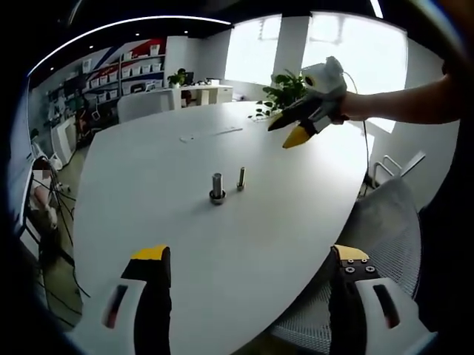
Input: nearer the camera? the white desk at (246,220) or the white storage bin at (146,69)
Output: The white desk.
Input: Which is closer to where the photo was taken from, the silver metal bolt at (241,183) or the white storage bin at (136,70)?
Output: The silver metal bolt.
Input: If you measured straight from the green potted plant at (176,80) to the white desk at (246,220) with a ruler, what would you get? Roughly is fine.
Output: Around 3263 millimetres.
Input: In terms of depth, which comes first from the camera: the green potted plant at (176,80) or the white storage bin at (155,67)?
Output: The green potted plant.
